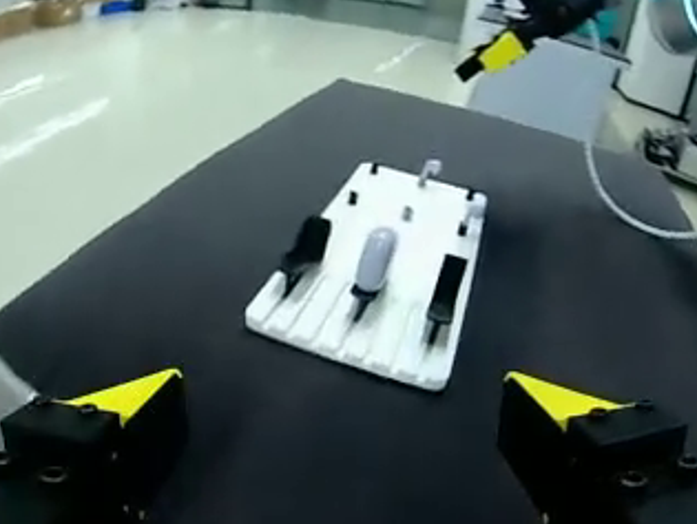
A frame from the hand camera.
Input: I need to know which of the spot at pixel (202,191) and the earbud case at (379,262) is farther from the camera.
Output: the spot at pixel (202,191)
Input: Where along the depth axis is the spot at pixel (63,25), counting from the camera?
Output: 420.0 centimetres
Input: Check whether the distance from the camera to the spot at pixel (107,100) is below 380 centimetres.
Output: yes
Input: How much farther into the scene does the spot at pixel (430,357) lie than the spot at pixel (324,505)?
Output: 9.3 centimetres
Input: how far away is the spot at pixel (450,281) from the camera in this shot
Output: 36.7 centimetres
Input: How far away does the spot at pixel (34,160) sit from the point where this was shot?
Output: 197.3 centimetres
